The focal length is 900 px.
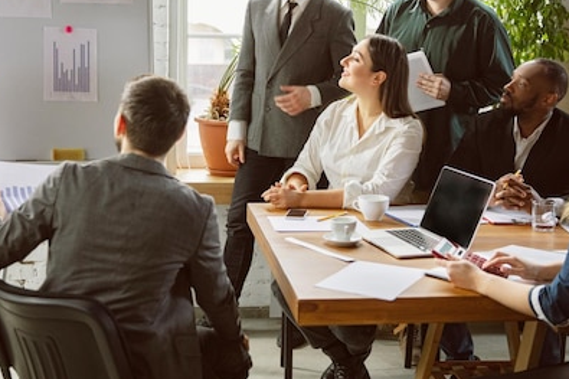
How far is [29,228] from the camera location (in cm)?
200

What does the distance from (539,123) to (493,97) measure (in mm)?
249

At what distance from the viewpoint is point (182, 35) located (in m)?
4.16

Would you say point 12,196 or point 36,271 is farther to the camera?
point 36,271

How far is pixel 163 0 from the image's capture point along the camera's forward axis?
3.84m

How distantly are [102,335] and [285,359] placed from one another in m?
1.43

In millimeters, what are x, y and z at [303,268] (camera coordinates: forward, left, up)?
(2296, -47, -200)

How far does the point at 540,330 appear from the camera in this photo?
2.54 metres

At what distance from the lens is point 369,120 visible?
316 centimetres

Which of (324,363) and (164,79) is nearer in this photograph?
(164,79)

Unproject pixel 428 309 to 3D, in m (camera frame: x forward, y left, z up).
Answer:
(2.12, -0.33, -0.28)

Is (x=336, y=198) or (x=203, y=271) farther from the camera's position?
(x=336, y=198)

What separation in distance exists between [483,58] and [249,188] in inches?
41.4

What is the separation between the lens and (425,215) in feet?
8.84

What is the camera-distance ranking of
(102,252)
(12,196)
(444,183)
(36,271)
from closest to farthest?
1. (102,252)
2. (444,183)
3. (12,196)
4. (36,271)

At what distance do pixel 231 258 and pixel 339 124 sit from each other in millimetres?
816

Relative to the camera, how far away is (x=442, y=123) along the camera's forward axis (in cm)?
349

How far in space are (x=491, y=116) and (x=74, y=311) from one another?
77.7 inches

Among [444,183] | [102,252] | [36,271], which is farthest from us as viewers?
[36,271]

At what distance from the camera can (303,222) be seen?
108 inches

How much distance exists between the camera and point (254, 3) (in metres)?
3.69

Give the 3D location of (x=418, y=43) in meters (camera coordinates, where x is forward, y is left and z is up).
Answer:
(3.54, -0.53, 0.57)

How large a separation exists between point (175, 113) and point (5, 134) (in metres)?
1.73
